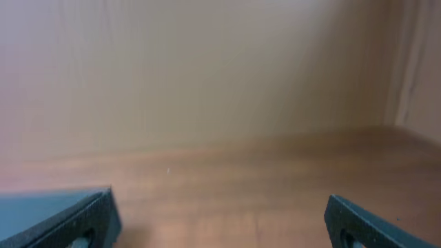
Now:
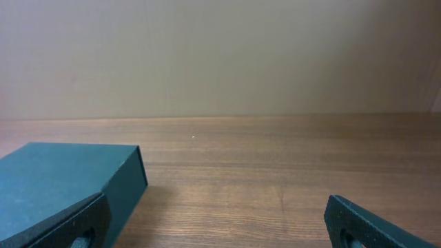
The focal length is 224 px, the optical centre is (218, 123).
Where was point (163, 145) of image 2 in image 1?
[138, 180]
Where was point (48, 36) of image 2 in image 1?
[13, 78]
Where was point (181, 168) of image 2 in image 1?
[157, 203]
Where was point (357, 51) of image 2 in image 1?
[313, 78]
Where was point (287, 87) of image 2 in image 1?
[256, 114]
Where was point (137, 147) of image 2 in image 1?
[110, 186]
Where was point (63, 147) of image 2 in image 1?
[29, 194]
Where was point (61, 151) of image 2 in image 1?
[27, 200]
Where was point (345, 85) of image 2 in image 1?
[307, 109]
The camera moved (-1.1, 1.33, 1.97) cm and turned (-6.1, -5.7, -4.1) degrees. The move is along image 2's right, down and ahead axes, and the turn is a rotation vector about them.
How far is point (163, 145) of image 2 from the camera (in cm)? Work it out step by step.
In image 1: (138, 180)
Lens distortion: small
Corrected for the turn = (138, 180) rotated by (6.1, 5.7, 4.1) degrees = (161, 149)
Disparity in y = 149 − 145 = 4 px, too small to triangulate
Estimated depth ≈ 50.9 cm
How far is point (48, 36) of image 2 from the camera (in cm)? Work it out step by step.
In image 1: (13, 78)
Lens distortion: small
Corrected for the turn = (13, 78) rotated by (6.1, 5.7, 4.1) degrees = (50, 44)
Disparity in y = 44 − 36 = 8 px, too small to triangulate
Estimated depth ≈ 57.4 cm
